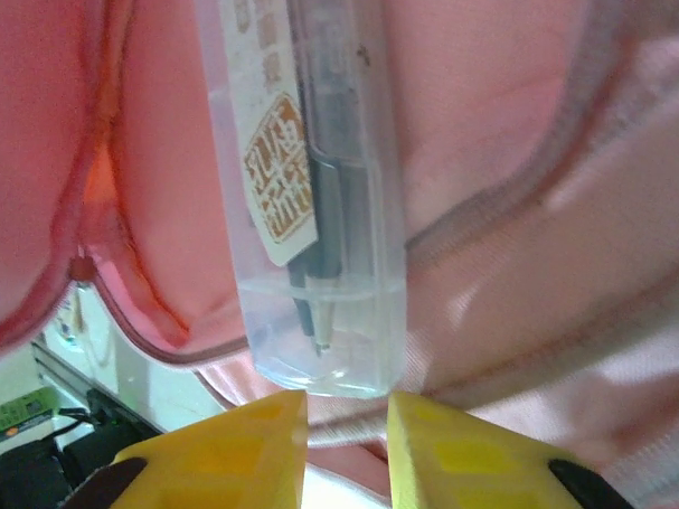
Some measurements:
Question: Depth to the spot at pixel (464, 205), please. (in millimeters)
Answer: The camera is 94 mm from the spot at pixel (464, 205).

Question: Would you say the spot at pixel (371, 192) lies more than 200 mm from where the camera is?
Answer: No

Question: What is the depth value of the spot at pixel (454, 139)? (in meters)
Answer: Somewhere near 0.095 m.

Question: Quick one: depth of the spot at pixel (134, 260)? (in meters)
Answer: Roughly 0.193 m.

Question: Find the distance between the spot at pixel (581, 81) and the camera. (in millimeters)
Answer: About 78 mm.

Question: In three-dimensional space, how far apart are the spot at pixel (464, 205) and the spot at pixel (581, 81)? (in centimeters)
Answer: 3.1 cm

